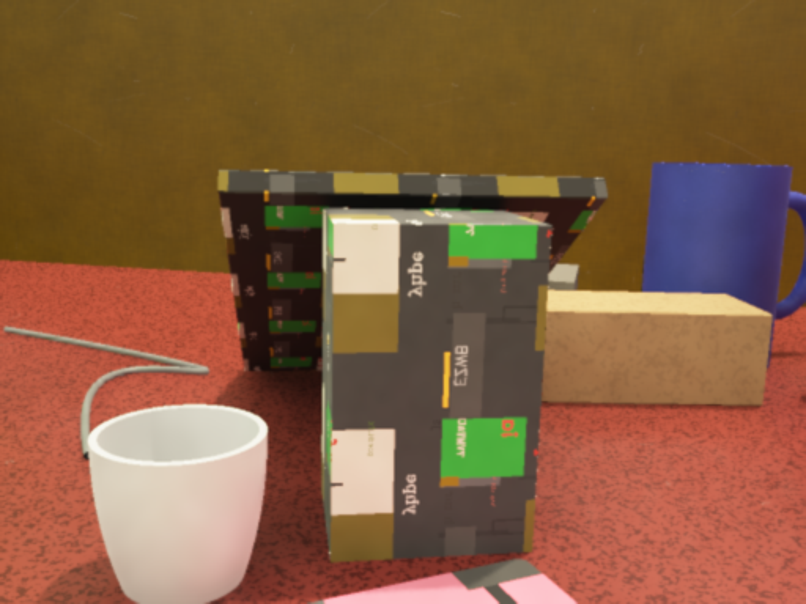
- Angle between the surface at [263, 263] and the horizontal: 33 degrees
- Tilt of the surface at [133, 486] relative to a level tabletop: 88 degrees
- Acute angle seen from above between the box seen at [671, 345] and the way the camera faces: 89 degrees
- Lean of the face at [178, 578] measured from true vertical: 14 degrees
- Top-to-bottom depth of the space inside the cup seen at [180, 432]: 37 mm
